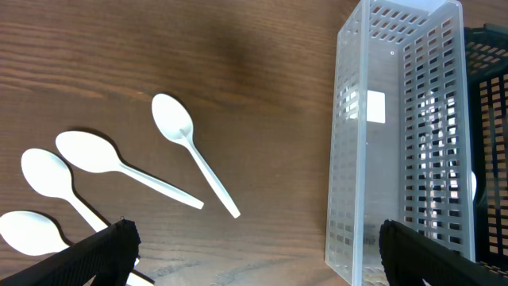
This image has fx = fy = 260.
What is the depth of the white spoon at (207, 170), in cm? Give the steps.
Actual size ≈ 17.4 cm
Edges: (155, 95), (239, 215)
Size in the image = √((239 − 155)² + (215 − 95)²) = 146 px
Distance = focal length × actual size ÷ size in the image = 260 × 17.4 ÷ 146 = 31.0 cm
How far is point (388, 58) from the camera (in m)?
0.385
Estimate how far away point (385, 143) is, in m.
0.359
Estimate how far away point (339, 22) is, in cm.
38.1
